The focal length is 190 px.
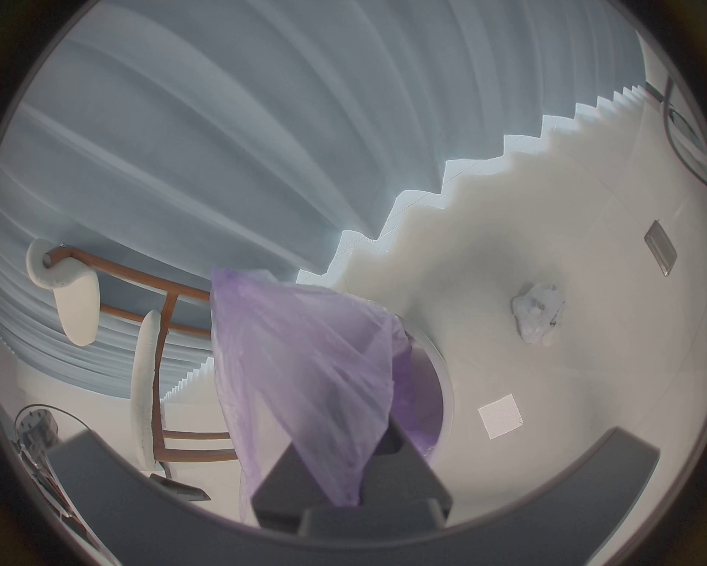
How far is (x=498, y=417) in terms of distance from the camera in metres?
0.265

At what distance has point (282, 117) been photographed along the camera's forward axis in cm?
23.3

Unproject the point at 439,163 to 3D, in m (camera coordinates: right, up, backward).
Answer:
(0.221, 0.305, -0.414)

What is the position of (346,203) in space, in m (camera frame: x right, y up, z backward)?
(-0.014, 0.174, -0.399)

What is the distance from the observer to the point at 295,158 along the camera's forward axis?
0.305 metres

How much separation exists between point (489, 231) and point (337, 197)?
366 millimetres

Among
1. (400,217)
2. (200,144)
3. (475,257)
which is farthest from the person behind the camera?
(400,217)

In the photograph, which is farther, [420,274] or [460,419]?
[420,274]

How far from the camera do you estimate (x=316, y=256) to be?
0.546 metres

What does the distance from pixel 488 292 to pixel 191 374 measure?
1.865 m

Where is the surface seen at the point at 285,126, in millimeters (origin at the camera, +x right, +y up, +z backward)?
(-108, 248, -241)

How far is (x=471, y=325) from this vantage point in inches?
14.11

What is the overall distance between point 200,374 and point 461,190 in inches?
66.58

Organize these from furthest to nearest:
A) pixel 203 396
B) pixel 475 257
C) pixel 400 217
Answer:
pixel 203 396 > pixel 400 217 > pixel 475 257

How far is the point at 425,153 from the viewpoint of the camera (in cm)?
36.9

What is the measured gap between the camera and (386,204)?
0.509m

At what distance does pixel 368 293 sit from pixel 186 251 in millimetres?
489

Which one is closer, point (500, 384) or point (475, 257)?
point (500, 384)

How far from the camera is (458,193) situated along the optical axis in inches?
18.48

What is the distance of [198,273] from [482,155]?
827 mm

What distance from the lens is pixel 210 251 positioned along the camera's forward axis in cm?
42.0

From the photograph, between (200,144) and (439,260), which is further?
(439,260)

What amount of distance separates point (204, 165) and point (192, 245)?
20.7 centimetres
